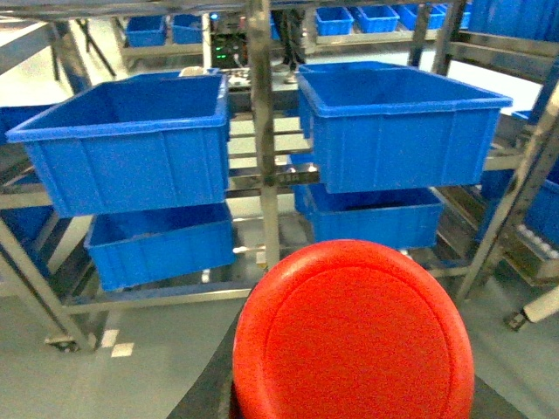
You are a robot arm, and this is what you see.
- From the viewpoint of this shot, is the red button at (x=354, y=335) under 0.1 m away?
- Yes
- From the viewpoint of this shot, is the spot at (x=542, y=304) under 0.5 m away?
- No
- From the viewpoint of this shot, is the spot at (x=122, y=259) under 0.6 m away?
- No
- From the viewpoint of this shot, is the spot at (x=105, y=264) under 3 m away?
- Yes
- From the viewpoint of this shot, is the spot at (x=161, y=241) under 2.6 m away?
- Yes
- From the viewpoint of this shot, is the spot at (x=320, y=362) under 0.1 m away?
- Yes
